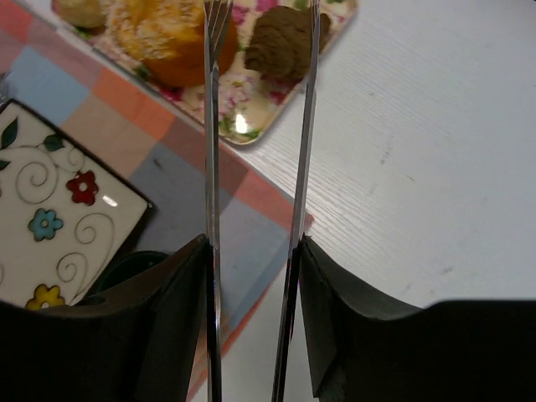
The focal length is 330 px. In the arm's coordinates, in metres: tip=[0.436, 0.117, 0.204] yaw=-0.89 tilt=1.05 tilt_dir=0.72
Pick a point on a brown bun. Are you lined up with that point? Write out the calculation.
Brown bun: pixel (280, 43)
Going straight down, the gripper lands at: (275, 251)
Gap right in the image ≈ 0.008 m
Gap up in the image ≈ 0.183 m
Image right, in the arm's axes = (cos(yaw), sin(yaw)) = (cos(-0.89), sin(-0.89)) = (0.629, -0.777)
Image up, in the arm's axes = (-sin(yaw), cos(yaw)) = (0.777, 0.629)
Move = gap right · image right + gap up · image up = 0.008 · (0.629, -0.777) + 0.183 · (0.777, 0.629) = (0.147, 0.109) m
New position = tip + move = (0.436, 0.117) + (0.147, 0.109) = (0.583, 0.226) m
Length of the move = √(0.147² + 0.109²) = 0.183 m
Lined up (within 0.02 m)? 0.183 ≥ 0.02, so no
